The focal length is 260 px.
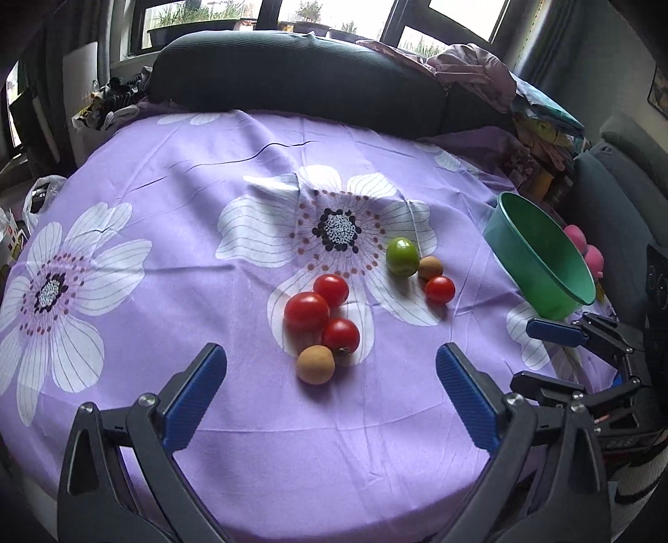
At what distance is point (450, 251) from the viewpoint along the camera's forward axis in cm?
26.4

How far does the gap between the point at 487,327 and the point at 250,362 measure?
0.217 meters

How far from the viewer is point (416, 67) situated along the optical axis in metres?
0.472

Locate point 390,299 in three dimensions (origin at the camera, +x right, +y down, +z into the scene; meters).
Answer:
(0.048, 0.023, 0.222)

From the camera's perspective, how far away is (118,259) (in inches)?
6.58

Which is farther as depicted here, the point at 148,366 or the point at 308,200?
the point at 308,200

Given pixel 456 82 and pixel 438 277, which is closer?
pixel 438 277

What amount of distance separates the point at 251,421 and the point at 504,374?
0.206 metres

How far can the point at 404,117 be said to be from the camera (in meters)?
0.527

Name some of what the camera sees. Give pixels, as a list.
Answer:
- pink soft toy (590, 255)

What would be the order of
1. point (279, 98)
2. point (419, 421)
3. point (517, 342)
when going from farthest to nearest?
point (279, 98)
point (517, 342)
point (419, 421)

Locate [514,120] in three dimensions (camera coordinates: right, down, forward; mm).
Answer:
(564, -480, 549)

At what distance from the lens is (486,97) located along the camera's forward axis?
0.501 m

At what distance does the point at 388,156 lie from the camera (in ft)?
1.375

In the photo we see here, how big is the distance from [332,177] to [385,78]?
1.323ft

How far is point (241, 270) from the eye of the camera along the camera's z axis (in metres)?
0.171

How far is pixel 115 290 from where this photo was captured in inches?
5.86

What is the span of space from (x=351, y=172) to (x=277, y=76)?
0.340 metres
